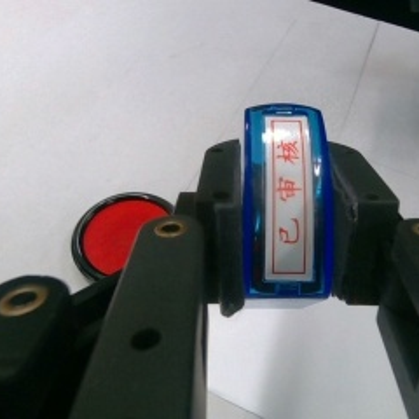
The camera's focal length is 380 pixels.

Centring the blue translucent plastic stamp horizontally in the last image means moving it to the left.
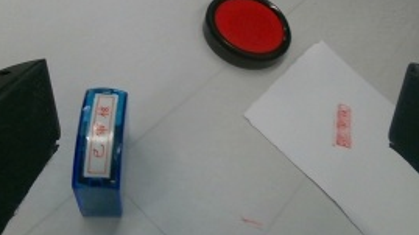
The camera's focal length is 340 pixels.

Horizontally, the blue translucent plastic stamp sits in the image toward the left.
